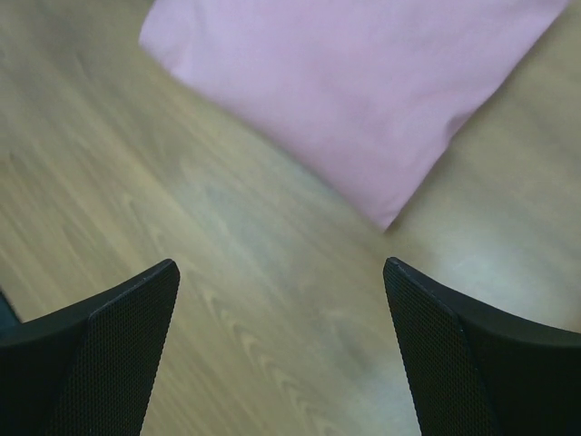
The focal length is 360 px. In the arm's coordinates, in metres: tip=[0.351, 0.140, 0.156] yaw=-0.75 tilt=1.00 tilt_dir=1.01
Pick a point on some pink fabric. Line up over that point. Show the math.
Pink fabric: pixel (364, 86)
Where the gripper would land: (334, 261)
Error right in the picture ~ 0.029 m
Error up in the picture ~ 0.133 m
Picture right, in the arm's axes = (cos(yaw), sin(yaw)) = (cos(-0.75), sin(-0.75)) = (0.732, -0.682)
Picture up, in the arm's axes = (-sin(yaw), cos(yaw)) = (0.682, 0.732)
Move = error right * picture right + error up * picture up = 0.029 * (0.732, -0.682) + 0.133 * (0.682, 0.732) = (0.112, 0.078) m
New position = tip + move = (0.351, 0.140) + (0.112, 0.078) = (0.463, 0.218) m
Distance to move = sqrt(0.112**2 + 0.078**2) = 0.136 m
Lined up before moving (within 0.02 m)? 0.136 >= 0.02, so no
